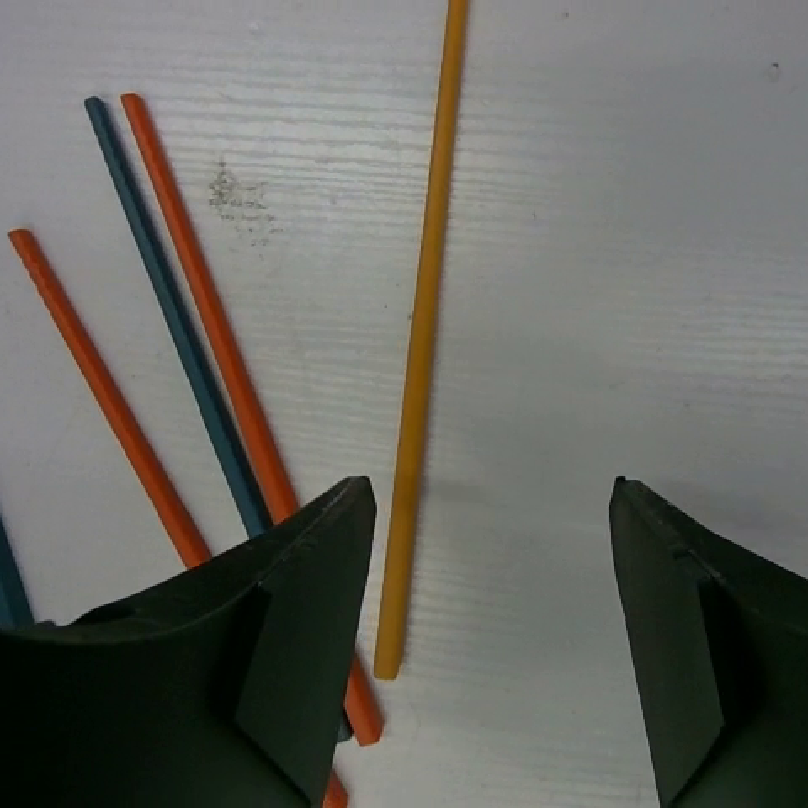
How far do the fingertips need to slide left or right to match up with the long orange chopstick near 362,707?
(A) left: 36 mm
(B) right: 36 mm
A

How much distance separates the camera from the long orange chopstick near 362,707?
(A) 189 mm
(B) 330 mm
A

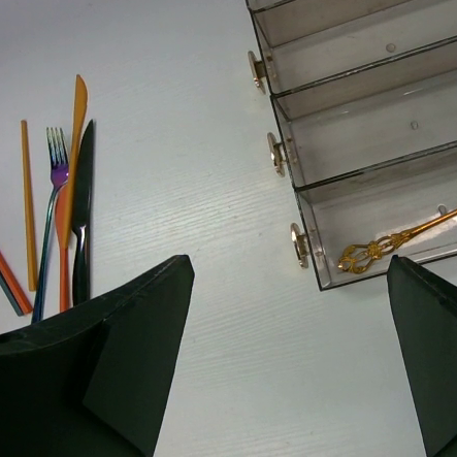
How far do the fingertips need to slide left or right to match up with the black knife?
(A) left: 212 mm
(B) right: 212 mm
A

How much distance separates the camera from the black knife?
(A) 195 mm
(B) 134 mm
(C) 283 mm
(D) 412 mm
D

